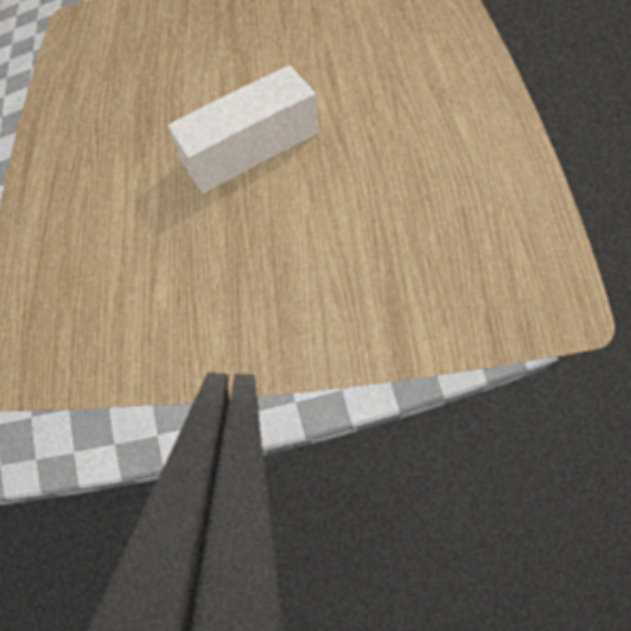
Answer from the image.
(1) Q: fingertip offset to the spot at (464, 49) in gripper frame? I need it in cm. Round it. Don't use digits.
Solution: Right by seventeen centimetres, up by nine centimetres, forward by thirty-eight centimetres.
(2) Must the jaws be moved left so they line up with the spot at (151, 370)? Return a boolean.
Solution: True
(3) how far do the fingers have to go forward to get to the block located at (245, 127)
I need it in cm. Round it. Don't use digits.
Solution: Twenty-seven centimetres.
(4) how far forward must the claw go to be level with the spot at (151, 370)
I need it in cm. Round it. Don't use digits.
Solution: Nineteen centimetres.
